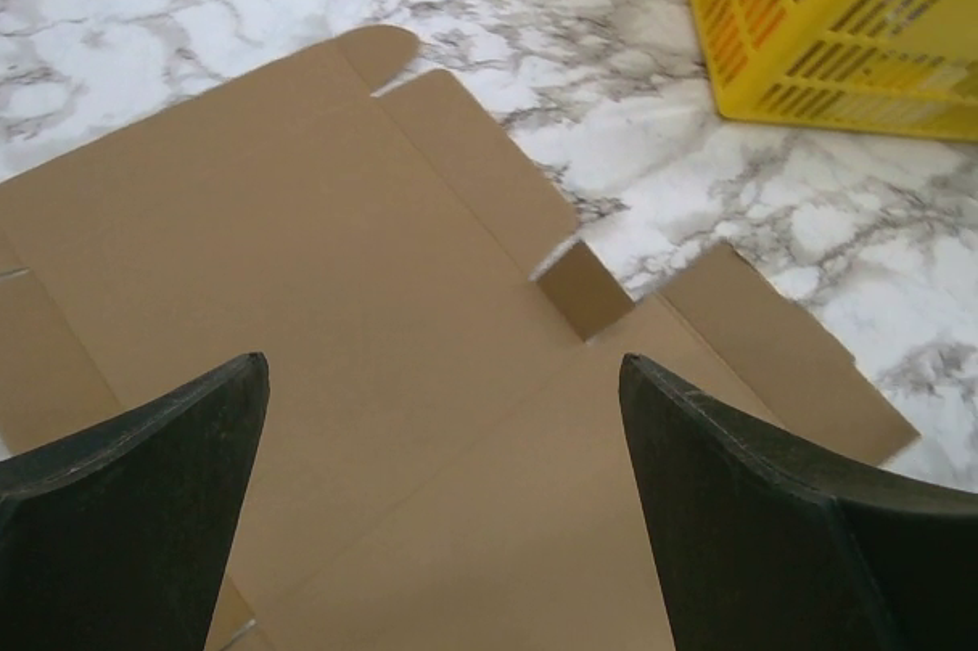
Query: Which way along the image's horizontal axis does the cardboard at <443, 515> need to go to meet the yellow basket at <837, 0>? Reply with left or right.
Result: right
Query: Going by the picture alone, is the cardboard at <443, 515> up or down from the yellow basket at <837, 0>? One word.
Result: down
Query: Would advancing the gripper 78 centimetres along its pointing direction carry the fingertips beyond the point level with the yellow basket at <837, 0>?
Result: yes
